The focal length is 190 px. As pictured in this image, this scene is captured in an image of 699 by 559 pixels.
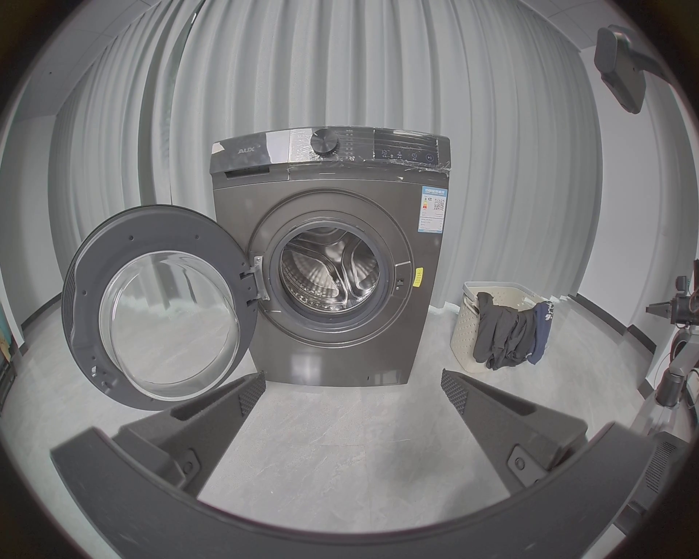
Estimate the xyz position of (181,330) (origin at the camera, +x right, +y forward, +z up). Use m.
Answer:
(-1.030, 0.911, -0.317)

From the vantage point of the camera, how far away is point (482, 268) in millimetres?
1132

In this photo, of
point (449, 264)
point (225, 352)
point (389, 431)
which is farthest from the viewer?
point (449, 264)

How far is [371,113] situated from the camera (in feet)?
2.479

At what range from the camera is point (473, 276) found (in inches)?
42.85

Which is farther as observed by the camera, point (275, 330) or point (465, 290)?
point (465, 290)

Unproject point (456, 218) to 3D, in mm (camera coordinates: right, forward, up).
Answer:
(604, 951, 342)

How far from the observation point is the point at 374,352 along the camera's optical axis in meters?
0.595

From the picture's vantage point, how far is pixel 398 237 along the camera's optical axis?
1.488 ft

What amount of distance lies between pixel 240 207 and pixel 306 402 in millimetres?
678

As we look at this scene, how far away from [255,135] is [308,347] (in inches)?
24.04

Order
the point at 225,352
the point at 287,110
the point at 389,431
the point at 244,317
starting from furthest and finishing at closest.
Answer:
the point at 287,110
the point at 389,431
the point at 244,317
the point at 225,352

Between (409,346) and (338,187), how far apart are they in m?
0.518

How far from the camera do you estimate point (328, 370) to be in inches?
24.77

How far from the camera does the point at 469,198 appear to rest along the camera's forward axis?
958mm

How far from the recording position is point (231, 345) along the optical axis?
14.39 inches

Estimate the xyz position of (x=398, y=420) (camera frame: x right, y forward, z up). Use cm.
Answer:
(17.2, 55.3, -49.4)

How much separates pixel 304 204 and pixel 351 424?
689 mm

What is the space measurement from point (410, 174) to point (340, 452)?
0.790m

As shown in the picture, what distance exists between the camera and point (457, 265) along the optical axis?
113.5 cm

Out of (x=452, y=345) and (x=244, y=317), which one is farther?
(x=452, y=345)

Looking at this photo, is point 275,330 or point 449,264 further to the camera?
point 449,264

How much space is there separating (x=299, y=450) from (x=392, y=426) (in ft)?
1.028
